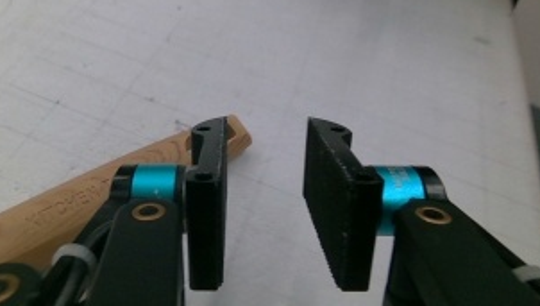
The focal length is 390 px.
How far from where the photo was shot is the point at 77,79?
170 mm

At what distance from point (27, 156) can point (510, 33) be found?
0.298 metres

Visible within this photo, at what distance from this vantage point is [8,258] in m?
0.108

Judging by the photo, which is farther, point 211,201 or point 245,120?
point 245,120

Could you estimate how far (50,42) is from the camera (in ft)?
0.588

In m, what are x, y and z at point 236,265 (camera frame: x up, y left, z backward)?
(-0.040, 0.012, -0.141)

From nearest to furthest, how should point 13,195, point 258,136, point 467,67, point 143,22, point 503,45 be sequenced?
point 13,195
point 258,136
point 143,22
point 467,67
point 503,45

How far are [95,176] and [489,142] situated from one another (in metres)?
0.188

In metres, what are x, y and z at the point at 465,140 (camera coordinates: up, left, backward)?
(0.007, -0.097, -0.204)

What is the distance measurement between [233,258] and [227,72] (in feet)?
0.310

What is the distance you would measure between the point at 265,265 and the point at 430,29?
0.631 feet

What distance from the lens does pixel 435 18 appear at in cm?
26.2

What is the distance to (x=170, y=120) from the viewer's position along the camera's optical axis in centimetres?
16.9

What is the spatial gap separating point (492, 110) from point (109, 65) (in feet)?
0.667

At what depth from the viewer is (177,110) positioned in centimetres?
17.3

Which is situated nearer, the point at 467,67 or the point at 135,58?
the point at 135,58

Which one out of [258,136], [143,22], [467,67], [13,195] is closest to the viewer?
[13,195]

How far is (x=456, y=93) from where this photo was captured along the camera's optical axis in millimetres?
223

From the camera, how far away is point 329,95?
200 millimetres

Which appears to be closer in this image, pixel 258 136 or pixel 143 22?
pixel 258 136

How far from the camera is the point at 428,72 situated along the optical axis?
228mm

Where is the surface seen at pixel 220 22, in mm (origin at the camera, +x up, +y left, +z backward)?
(74, 28, -214)

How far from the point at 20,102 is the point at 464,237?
0.554ft
